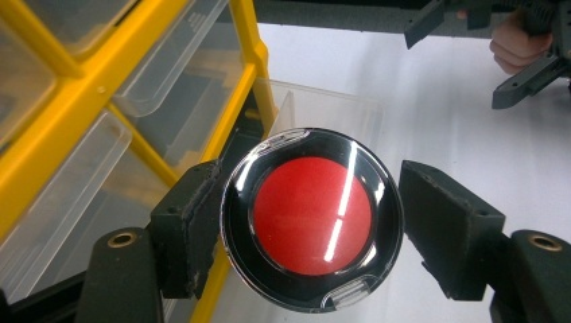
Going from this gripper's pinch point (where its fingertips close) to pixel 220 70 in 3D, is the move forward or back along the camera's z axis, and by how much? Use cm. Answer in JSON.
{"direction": "forward", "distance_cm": 8.8}

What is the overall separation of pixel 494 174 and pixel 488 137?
4.6 centimetres

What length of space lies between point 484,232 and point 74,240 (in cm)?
14.1

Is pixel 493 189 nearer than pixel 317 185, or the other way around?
pixel 317 185

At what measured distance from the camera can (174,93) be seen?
157 millimetres

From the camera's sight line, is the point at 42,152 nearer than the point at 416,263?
Yes

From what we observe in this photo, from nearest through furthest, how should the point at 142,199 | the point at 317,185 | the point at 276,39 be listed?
the point at 317,185 → the point at 142,199 → the point at 276,39

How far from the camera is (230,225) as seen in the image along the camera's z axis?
8.3cm

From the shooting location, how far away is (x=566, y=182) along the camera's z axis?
28.5 centimetres

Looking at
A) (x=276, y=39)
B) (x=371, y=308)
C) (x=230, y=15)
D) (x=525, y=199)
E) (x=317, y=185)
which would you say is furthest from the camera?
(x=276, y=39)

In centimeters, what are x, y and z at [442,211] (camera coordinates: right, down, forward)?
(4.2, 1.3, 7.7)

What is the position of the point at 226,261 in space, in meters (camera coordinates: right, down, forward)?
(-0.052, 0.089, 0.259)

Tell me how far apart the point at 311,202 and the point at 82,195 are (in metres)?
0.082

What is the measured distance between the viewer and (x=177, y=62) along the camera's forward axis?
0.136m

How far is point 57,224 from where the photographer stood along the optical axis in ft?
0.316

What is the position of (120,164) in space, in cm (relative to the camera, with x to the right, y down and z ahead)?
(-7.5, 0.1, 13.1)

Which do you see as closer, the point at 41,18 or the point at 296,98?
the point at 41,18

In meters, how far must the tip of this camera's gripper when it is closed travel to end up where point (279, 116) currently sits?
0.137

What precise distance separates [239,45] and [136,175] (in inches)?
5.06

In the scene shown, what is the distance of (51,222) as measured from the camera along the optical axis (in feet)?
0.311

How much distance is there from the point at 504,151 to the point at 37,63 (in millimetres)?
381

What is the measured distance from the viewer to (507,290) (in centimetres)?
6.3

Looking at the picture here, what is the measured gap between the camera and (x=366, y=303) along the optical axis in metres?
0.249

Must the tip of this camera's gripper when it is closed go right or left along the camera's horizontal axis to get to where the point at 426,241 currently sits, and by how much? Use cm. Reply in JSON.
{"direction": "right", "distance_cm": 3.1}

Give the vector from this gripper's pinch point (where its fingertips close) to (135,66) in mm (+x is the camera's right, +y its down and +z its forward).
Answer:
(-73, -48, 9)

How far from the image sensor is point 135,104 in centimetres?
11.9

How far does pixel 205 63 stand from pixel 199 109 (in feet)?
0.093
